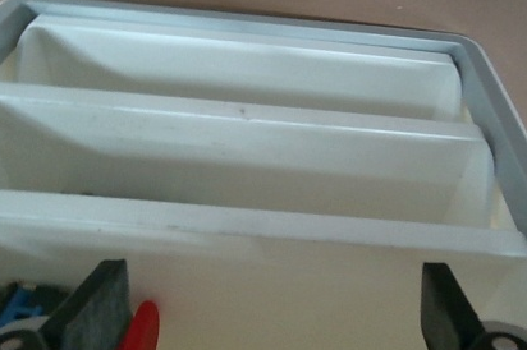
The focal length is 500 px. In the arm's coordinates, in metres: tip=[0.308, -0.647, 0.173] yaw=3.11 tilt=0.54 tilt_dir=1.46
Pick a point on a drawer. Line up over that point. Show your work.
Drawer: pixel (214, 222)
Where the gripper would land: (283, 214)
Error right in the image ≈ -0.026 m
Error up in the image ≈ -0.001 m
Image right, in the arm's axes = (cos(yaw), sin(yaw)) = (cos(3.11), sin(3.11)) = (-1.000, 0.032)
Image up, in the arm's axes = (-sin(yaw), cos(yaw)) = (-0.032, -1.000)
Move = error right × image right + error up × image up = -0.026 × (-1.000, 0.032) + (-0.001) × (-0.032, -1.000) = (0.026, 0.000) m
Goal = tip + move = (0.308, -0.647) + (0.026, 0.000) = (0.334, -0.647) m
Distance to move = √(0.026² + 0.000²) = 0.026 m
Lined up before moving (within 0.02 m)? 0.026 ≥ 0.02, so no
